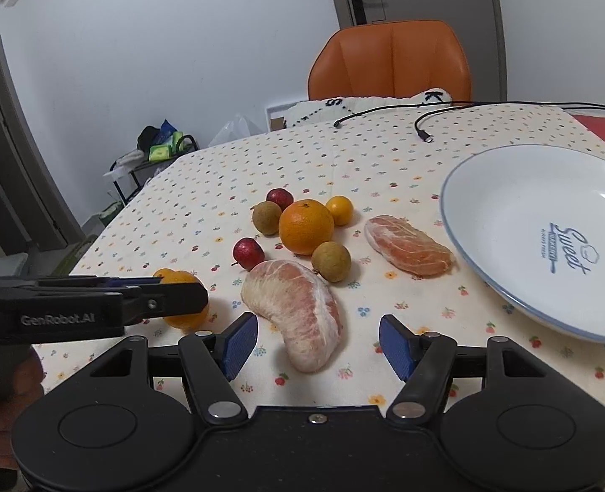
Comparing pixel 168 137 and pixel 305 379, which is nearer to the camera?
pixel 305 379

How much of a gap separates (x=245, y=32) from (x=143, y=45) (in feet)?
2.20

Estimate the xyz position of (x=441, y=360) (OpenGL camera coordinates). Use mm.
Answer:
(37, -31, -75)

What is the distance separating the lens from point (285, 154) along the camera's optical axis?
41.6 cm

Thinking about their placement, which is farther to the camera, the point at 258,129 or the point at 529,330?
the point at 258,129

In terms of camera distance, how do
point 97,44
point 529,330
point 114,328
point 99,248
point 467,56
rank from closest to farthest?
point 114,328 → point 529,330 → point 99,248 → point 467,56 → point 97,44

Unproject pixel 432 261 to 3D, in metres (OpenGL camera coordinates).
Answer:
(0.080, -0.010, -0.183)

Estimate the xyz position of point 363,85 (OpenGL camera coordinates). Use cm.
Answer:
(17.6, 47.1, -82.8)

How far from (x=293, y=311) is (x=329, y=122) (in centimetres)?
39.9

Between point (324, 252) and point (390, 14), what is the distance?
160.8cm

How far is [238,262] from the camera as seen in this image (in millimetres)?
235

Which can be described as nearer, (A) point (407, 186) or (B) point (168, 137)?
(A) point (407, 186)

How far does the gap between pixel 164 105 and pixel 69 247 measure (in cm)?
164.9

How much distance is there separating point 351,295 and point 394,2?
164.4 cm

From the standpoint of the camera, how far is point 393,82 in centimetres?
79.7

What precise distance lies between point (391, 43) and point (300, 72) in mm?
884

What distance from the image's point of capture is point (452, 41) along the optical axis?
0.61 meters

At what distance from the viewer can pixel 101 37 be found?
1.40 meters

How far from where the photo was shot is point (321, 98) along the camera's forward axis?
0.85 meters

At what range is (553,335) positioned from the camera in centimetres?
12.8

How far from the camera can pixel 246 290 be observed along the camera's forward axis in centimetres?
20.8

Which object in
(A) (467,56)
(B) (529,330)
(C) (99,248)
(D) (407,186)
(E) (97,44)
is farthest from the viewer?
(E) (97,44)

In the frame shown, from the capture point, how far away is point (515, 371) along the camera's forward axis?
2.69 inches
